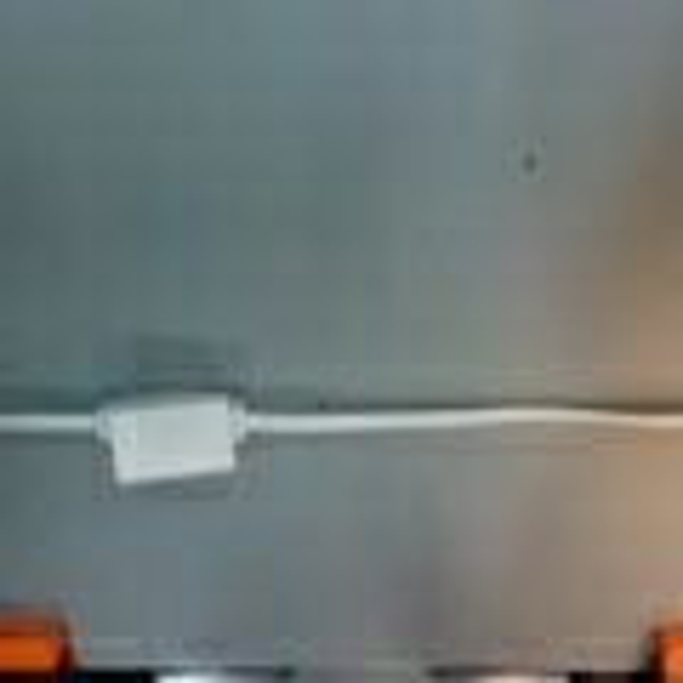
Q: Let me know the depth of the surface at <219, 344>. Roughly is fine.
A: 34 cm
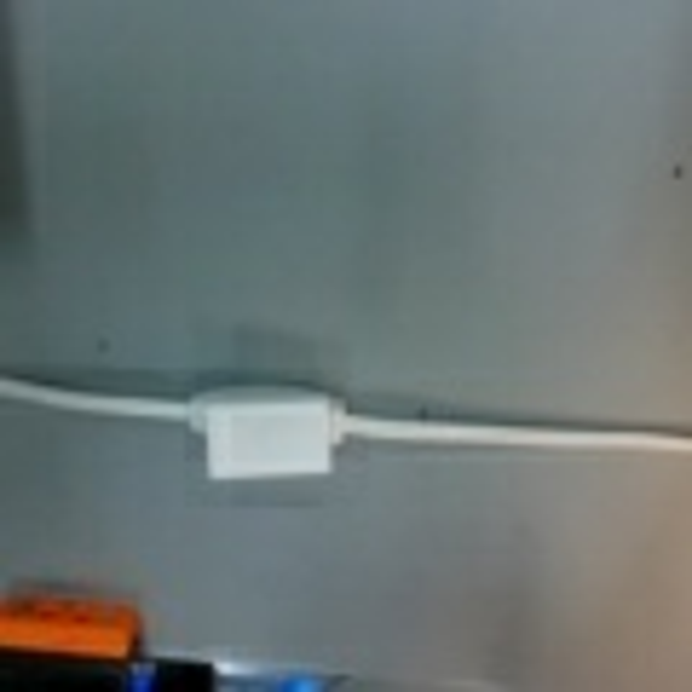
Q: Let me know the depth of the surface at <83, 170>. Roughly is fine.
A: 31 cm
